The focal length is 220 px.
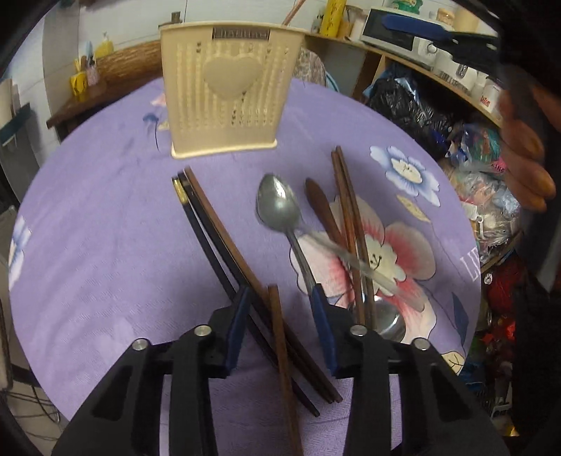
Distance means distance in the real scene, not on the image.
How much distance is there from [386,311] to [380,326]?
0.58 inches

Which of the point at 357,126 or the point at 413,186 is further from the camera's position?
the point at 357,126

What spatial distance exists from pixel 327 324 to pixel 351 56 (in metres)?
1.35

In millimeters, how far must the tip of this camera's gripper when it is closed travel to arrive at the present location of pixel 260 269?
33

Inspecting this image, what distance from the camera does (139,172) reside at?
194 millimetres

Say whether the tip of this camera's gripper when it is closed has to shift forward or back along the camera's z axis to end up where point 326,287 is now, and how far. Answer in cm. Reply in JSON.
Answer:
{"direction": "forward", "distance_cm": 2.8}

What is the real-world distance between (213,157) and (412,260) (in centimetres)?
24.4

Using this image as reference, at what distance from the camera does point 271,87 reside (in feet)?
0.61

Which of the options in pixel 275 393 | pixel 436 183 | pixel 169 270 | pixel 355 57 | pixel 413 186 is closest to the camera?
pixel 275 393

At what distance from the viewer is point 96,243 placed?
0.453 ft

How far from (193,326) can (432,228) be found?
0.28 metres

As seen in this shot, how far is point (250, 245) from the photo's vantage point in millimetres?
169

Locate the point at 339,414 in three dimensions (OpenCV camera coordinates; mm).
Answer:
(39, 119, 102)

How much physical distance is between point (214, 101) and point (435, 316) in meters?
0.30

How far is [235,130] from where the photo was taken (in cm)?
21.8

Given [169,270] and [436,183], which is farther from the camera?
[436,183]

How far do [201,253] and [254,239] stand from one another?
0.04 m

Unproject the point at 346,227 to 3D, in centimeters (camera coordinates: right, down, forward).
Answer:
(6.0, -0.7, 19.2)

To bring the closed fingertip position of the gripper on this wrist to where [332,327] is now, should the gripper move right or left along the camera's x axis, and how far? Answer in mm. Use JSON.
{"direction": "right", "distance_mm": 21}

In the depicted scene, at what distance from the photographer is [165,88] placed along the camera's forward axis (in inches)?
5.79

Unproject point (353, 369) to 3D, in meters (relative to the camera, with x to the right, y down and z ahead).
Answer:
(0.026, 0.048, 0.063)

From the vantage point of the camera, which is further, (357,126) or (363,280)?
(357,126)

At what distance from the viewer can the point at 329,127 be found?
328mm

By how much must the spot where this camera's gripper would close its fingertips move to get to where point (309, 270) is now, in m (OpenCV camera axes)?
(0.022, -0.008, 0.034)

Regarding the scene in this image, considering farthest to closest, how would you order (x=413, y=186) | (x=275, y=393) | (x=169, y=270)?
(x=413, y=186) > (x=169, y=270) > (x=275, y=393)

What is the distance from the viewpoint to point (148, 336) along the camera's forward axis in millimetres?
112

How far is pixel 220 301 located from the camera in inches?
5.44
